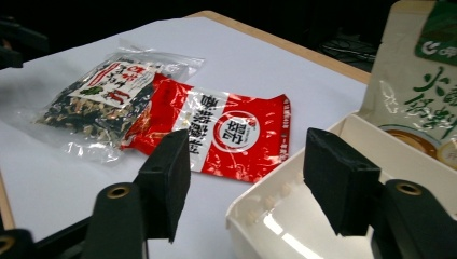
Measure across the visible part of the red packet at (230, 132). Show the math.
Actual span ≈ 19.7 cm
Endpoints: (140, 117), (287, 142)
Span in pixels = sqrt((287 - 140)^2 + (142 - 117)^2) = 149 px
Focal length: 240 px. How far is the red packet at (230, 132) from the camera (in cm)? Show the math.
Distance from the camera = focal length * actual span / span in pixels = 240 * 19.7 / 149 = 31.7 cm
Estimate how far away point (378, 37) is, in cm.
182.7
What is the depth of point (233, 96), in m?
0.381
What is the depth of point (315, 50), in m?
1.838
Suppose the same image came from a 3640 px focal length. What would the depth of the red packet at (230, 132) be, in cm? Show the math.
Distance from the camera = focal length * actual span / span in pixels = 3640 * 19.7 / 149 = 481.3 cm
